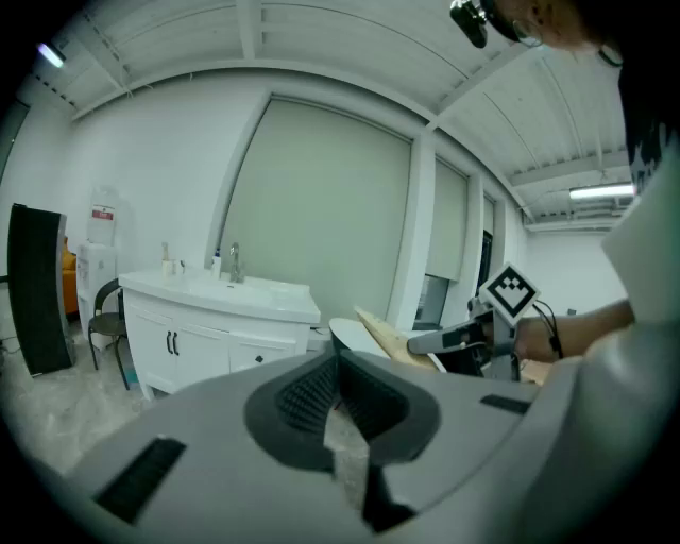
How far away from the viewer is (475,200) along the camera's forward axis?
5.540 ft

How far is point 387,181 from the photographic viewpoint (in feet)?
4.695

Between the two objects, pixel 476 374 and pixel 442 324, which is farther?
pixel 442 324

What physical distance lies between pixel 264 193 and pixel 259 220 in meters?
0.222

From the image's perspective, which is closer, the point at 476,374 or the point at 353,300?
the point at 476,374

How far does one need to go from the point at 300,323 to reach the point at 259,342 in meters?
0.194

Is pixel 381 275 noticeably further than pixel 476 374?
Yes

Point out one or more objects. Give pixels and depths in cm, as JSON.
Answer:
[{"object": "pack", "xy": [384, 334], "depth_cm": 23.9}]

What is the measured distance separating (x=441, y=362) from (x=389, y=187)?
1.614 metres

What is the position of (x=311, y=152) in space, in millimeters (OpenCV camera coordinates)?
(-249, -1054, 1210)

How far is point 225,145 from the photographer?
0.861 metres

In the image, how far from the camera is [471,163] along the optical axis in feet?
5.009

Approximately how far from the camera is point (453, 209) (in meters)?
1.728

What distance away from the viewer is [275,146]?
1.120 metres

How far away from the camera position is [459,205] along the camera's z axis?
1761 millimetres

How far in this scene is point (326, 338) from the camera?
1.201m

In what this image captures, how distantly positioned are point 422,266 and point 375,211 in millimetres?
670

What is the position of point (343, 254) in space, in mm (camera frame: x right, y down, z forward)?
(31, -150, 1364)
